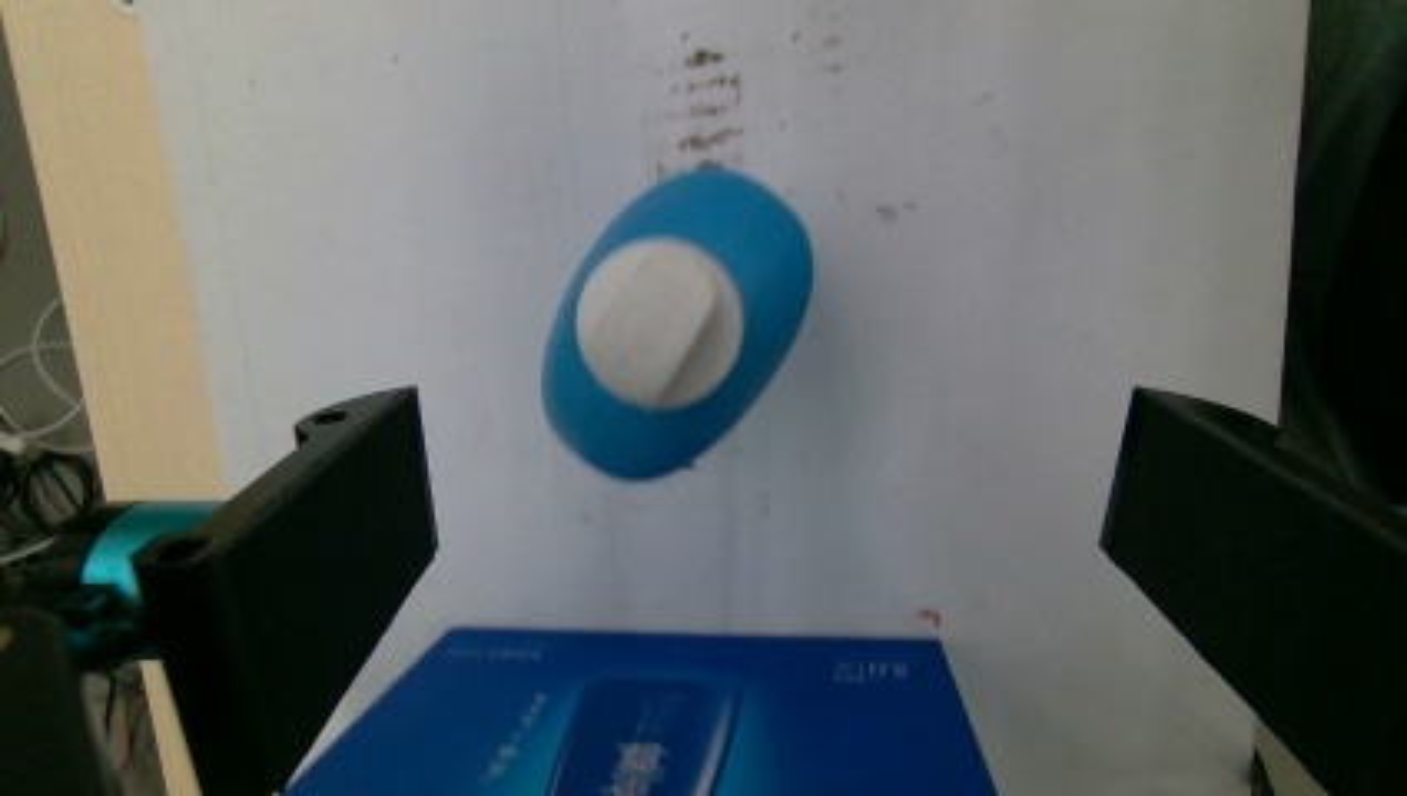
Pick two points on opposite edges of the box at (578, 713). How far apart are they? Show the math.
Real span ≈ 24.1 cm
Endpoints: (370, 713), (963, 713)
Span in pixels = 963 - 370 = 593 px
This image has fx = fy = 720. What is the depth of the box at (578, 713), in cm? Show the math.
Depth = focal length * real span / span in pixels = 720 * 24.1 / 593 = 29.3 cm
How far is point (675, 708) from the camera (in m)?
0.290
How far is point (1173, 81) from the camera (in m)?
0.289
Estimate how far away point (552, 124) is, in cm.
32.0
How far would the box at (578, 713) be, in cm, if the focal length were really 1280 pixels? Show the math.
Depth = focal length * real span / span in pixels = 1280 * 24.1 / 593 = 52.0 cm
